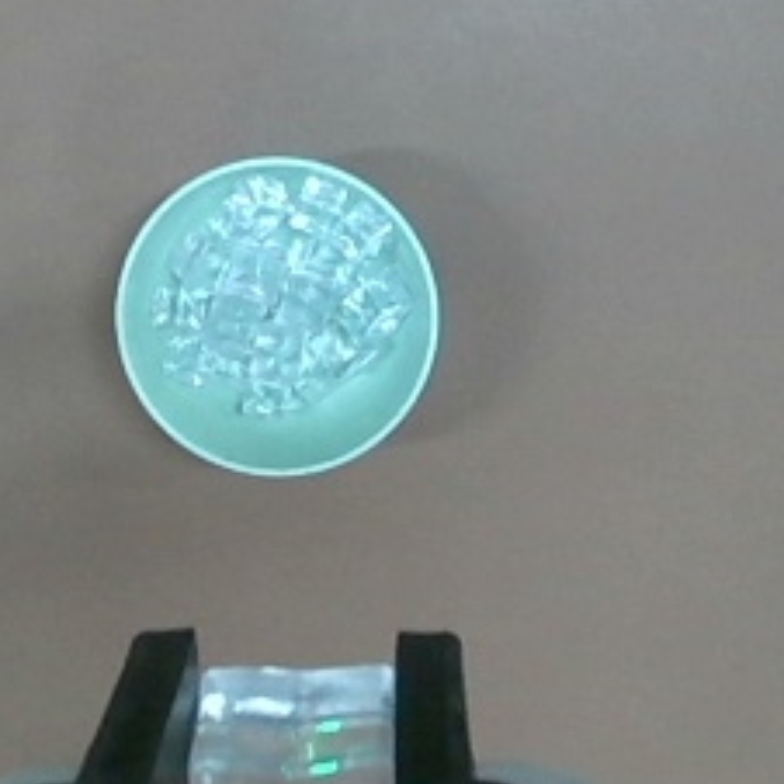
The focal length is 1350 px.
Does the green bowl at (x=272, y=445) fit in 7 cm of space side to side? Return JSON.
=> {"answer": false}
